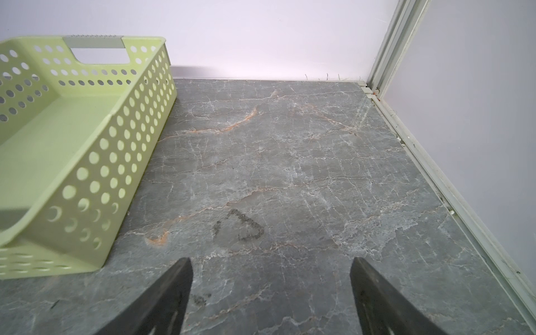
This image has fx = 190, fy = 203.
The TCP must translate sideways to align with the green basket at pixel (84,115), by 27.7 centimetres left.
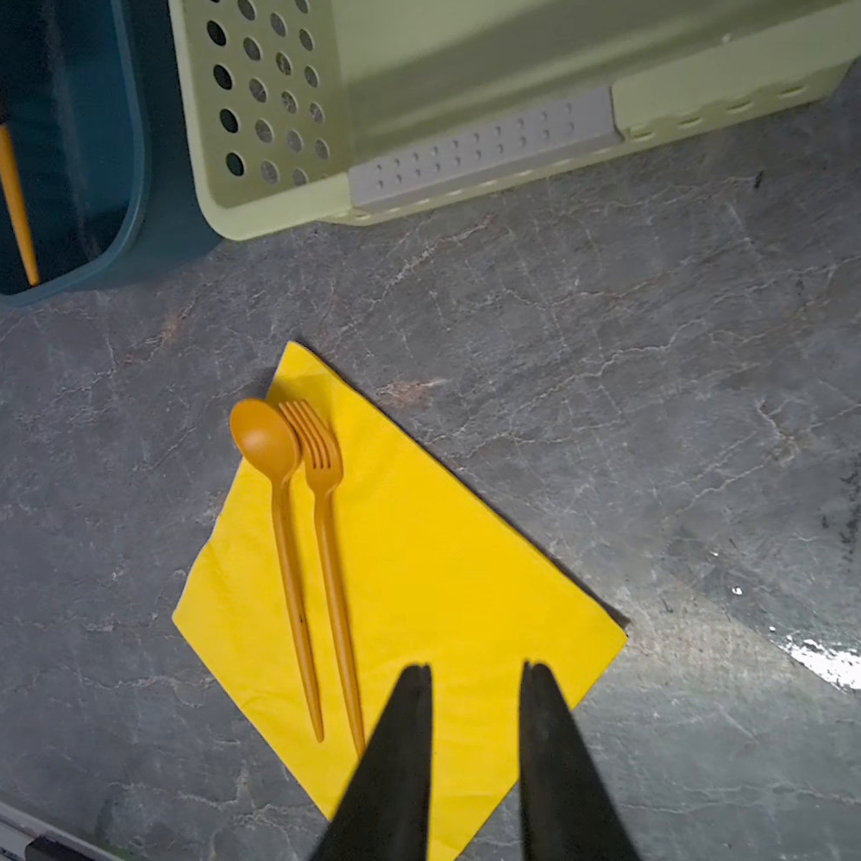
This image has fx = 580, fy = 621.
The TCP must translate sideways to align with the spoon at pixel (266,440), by 10.3 centimetres left.
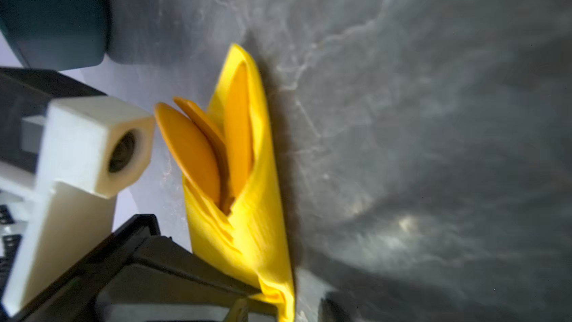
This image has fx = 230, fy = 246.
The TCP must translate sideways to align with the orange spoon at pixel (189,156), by 3.6 centimetres left.
